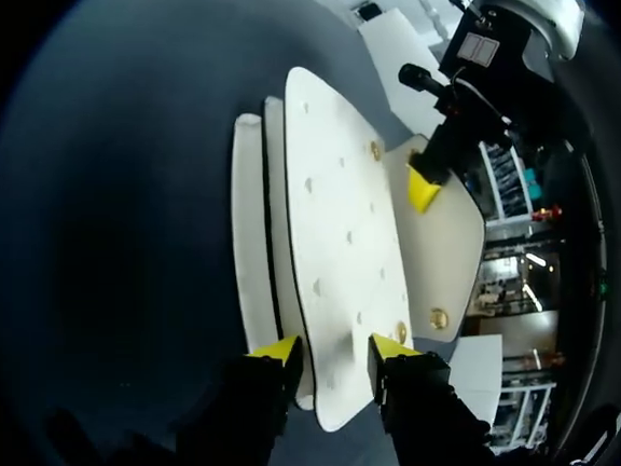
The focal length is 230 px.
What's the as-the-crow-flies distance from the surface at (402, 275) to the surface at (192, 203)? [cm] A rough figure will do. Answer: 16
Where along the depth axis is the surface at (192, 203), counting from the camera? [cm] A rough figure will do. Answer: 12
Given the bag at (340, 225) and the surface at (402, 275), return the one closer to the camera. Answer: bag at (340, 225)
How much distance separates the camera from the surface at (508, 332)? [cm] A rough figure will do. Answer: 265
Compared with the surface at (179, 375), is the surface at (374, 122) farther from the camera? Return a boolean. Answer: True
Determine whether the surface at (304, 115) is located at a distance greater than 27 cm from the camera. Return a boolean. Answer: False
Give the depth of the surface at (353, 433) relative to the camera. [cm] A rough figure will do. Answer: 16
